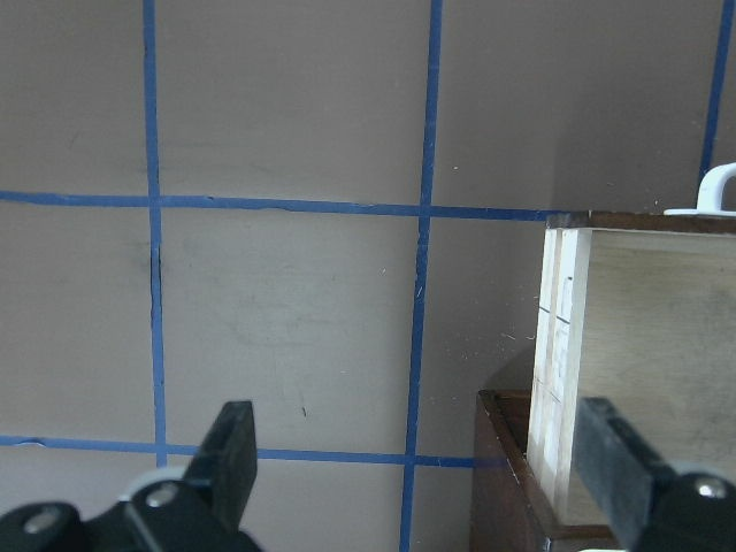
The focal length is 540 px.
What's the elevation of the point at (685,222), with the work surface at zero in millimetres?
It's 179 mm up.
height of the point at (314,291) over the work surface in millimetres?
It's 0 mm up.
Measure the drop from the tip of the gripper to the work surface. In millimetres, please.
The tips are 326 mm up.
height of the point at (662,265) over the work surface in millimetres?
Its height is 118 mm.
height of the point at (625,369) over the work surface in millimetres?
Its height is 123 mm.
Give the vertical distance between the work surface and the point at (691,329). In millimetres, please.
Its height is 121 mm.
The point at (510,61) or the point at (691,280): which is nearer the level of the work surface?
It's the point at (510,61).
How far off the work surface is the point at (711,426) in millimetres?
It's 127 mm up.
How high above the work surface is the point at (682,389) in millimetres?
Its height is 125 mm.
